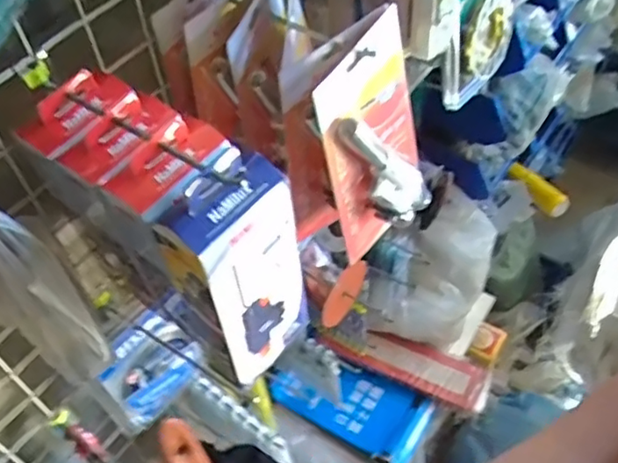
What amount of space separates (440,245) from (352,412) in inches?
13.30

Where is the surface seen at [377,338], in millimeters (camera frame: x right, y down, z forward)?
(127, 196, 1145)

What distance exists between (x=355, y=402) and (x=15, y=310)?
77.4 centimetres

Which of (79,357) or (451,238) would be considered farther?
(451,238)

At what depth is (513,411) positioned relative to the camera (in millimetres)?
1238

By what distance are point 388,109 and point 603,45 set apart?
1047mm

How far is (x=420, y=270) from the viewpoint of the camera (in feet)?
3.73

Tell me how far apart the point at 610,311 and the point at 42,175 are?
1123 mm

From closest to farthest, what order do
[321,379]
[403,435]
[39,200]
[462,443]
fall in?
[39,200], [321,379], [403,435], [462,443]

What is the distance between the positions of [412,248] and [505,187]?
10.91 inches

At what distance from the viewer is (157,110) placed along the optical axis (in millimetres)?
457

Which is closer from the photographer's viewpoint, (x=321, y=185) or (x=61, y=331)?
(x=61, y=331)

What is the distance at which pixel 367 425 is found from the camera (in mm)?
1108

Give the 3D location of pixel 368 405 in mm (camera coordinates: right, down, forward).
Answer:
(108, 318, 1135)

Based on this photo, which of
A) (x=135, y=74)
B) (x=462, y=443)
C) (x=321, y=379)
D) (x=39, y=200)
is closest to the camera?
(x=39, y=200)

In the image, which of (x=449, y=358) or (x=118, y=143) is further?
(x=449, y=358)

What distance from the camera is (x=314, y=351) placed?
3.051 feet

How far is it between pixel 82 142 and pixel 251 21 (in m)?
0.17

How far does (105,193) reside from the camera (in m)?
0.43

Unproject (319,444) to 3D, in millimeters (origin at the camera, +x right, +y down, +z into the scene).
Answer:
(19, 373, 1091)

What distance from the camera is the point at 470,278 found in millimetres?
1176

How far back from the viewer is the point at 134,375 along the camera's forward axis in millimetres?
672

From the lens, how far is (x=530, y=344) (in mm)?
1431
